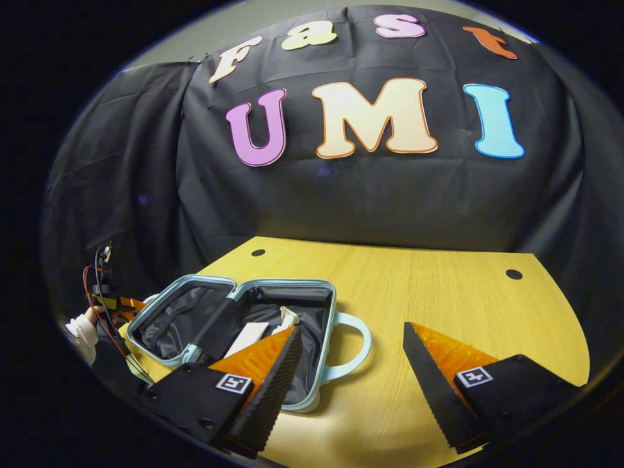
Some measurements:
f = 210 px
From where this photo was taken, how far away is the surface at x=199, y=249 (inches)?
41.3 inches

how far the surface at x=249, y=188 from the surface at x=430, y=231
(in inches)
27.0 inches

Of the surface at x=454, y=228 and the surface at x=214, y=355, which sits deeper in the scene?
the surface at x=454, y=228

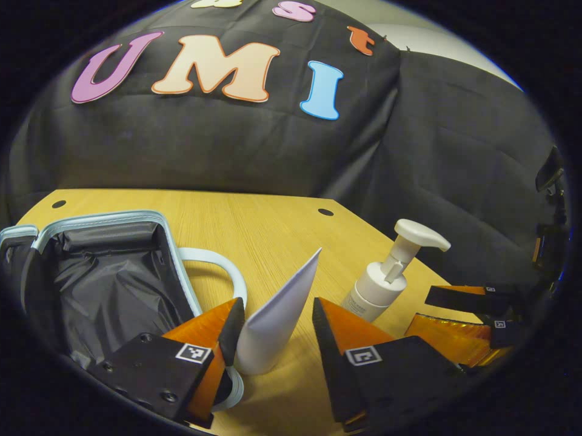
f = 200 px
From where this photo was taken, how far away is the surface at x=393, y=175 (inches)?
28.0 inches

how far the surface at x=343, y=180 from the surface at x=438, y=224
(in inches)
18.0 inches

Of the surface at x=264, y=293 and the surface at x=438, y=224, which sits deeper in the scene?
the surface at x=438, y=224

